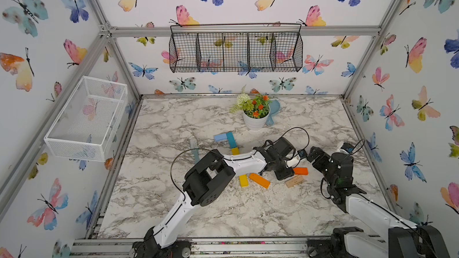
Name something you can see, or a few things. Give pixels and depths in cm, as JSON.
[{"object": "white pot with flowers", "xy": [255, 109], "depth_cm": 98.9}]
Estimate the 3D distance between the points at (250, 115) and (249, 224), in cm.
45.0
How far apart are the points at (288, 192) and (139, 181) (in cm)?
62.6
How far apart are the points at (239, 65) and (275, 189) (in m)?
0.621
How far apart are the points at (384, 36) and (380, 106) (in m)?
0.303
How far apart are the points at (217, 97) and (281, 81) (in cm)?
36.9
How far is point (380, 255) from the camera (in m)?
0.505
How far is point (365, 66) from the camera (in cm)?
108.3
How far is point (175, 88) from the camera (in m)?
1.242
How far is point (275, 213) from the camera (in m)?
0.844
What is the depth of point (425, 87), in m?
0.756
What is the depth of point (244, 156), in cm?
66.4
